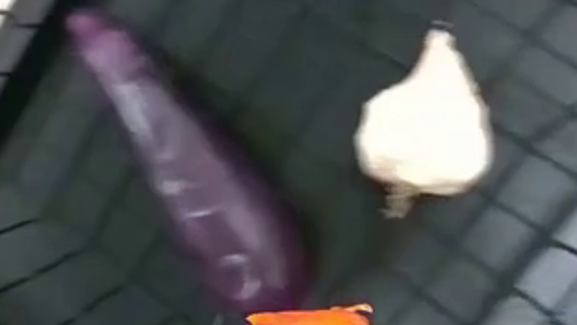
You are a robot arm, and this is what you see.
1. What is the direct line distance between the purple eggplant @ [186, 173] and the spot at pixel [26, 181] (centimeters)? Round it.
~11 centimeters
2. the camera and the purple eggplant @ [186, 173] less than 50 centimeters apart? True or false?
True
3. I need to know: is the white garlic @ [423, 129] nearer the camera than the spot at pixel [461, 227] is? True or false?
True
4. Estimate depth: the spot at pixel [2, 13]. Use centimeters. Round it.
~27 centimeters
